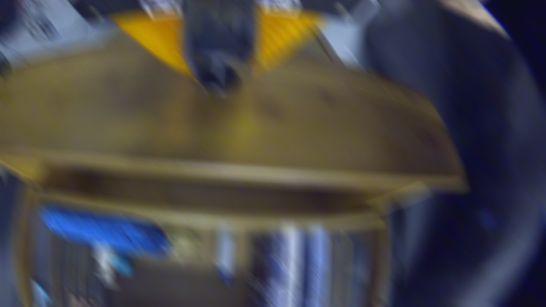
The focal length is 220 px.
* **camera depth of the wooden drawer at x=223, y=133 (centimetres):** 13.9
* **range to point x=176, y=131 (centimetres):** 13.1
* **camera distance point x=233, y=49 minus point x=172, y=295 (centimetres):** -32.4
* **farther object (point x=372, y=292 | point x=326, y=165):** point x=372, y=292
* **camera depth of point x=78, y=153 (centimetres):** 10.4
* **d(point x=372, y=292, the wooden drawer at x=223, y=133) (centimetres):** 36.6
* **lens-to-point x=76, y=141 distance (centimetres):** 10.7
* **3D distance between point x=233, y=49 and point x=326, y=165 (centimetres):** 10.4
